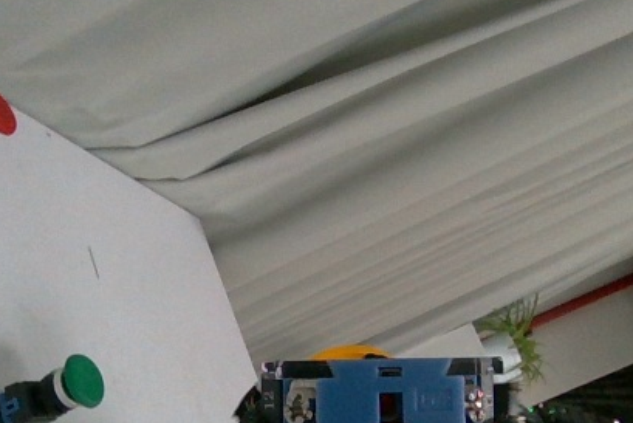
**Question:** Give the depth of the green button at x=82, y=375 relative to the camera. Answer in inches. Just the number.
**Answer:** 16.1

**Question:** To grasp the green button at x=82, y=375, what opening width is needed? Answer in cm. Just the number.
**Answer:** 2.7

